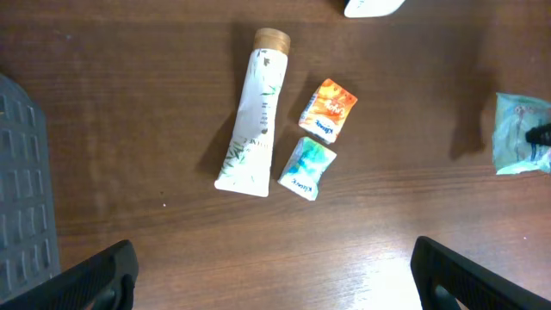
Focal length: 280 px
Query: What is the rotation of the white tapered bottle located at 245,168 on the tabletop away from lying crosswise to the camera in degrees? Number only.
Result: 79
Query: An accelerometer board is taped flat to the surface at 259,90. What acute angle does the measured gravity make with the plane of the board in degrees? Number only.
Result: 57
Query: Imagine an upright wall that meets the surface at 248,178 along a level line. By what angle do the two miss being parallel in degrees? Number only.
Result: 67
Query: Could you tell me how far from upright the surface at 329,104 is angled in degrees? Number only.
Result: 74
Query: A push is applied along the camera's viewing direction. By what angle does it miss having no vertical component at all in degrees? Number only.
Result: 77
